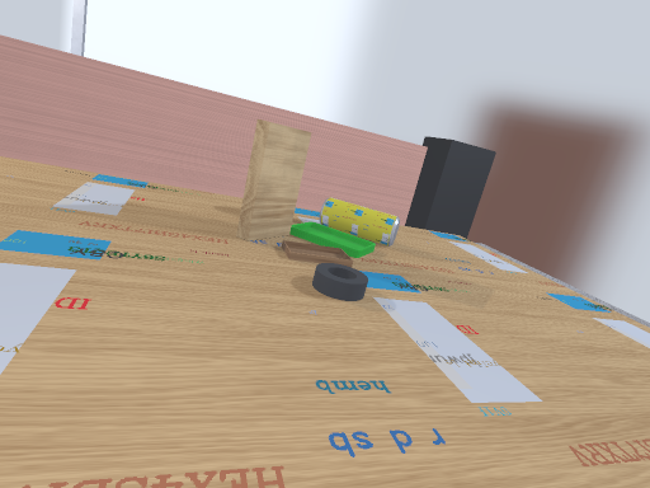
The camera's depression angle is 15 deg.
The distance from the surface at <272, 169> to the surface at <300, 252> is 4.4 inches.
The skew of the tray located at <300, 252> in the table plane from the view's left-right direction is 17 deg.
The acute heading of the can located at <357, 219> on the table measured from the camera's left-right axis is 19 deg.
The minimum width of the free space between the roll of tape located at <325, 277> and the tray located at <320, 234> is 4.3 inches.
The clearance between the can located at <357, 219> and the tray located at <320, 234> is 0.9 inches.
